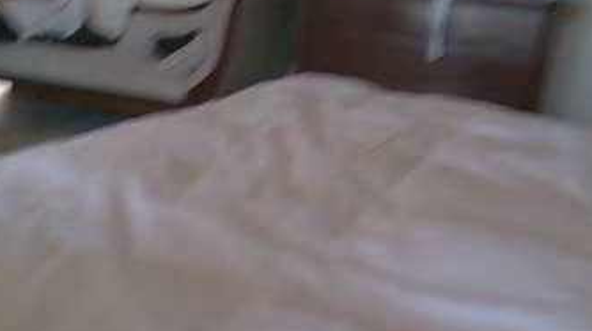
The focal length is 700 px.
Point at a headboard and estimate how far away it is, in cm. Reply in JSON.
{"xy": [362, 29], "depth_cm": 315.1}
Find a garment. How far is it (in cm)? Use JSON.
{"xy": [55, 15], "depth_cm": 399.7}
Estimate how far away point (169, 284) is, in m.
0.615
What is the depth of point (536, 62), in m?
2.947
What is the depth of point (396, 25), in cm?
309.4
